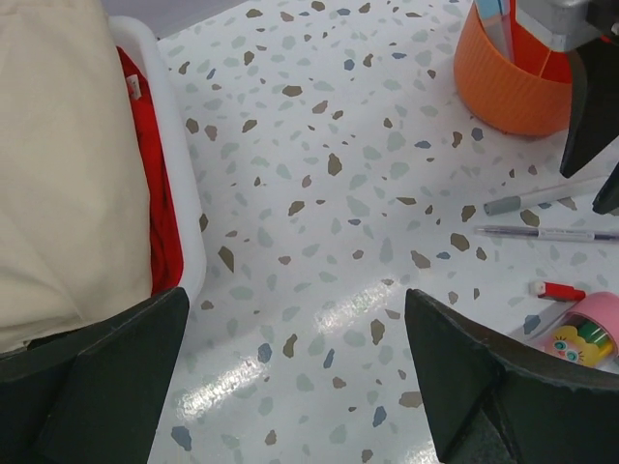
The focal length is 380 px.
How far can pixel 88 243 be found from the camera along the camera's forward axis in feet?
0.718

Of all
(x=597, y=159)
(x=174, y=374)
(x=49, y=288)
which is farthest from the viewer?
(x=597, y=159)

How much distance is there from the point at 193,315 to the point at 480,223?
270mm

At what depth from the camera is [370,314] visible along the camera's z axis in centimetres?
32.1

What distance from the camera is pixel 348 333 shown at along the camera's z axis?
1.039 ft

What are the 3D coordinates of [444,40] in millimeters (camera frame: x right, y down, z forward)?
(146, -221, 424)

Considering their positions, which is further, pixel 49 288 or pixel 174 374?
pixel 174 374

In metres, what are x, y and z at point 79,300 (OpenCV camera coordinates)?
(-0.134, 0.037, 0.212)

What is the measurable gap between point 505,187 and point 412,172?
0.291 feet

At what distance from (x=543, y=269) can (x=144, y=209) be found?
1.076ft

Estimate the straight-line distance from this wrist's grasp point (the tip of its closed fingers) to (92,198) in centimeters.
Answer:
15.7

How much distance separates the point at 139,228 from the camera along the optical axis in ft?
0.807

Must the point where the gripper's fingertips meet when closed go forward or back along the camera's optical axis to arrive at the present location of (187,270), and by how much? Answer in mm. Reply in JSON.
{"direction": "forward", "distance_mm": 86}

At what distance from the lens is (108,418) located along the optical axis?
9.2 centimetres

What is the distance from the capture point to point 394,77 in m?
0.407

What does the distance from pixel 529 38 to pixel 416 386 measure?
1.021 ft

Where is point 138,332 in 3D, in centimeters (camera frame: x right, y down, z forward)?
(-5.0, 2.8, 10.7)

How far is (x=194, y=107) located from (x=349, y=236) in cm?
22.0

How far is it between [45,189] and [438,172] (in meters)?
0.317

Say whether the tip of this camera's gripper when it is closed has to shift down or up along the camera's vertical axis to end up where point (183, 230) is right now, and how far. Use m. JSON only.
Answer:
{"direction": "up", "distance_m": 0.027}

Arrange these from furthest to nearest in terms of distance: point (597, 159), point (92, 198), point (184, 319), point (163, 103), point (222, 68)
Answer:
point (222, 68) > point (597, 159) > point (163, 103) > point (92, 198) > point (184, 319)

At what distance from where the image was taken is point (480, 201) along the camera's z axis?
0.353 meters

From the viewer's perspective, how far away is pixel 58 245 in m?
0.211

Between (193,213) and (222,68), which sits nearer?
(193,213)

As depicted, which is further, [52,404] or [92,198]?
[92,198]

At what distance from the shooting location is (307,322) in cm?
32.1

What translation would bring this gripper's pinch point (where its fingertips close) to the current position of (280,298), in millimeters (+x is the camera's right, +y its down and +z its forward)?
(-22, 31, 181)
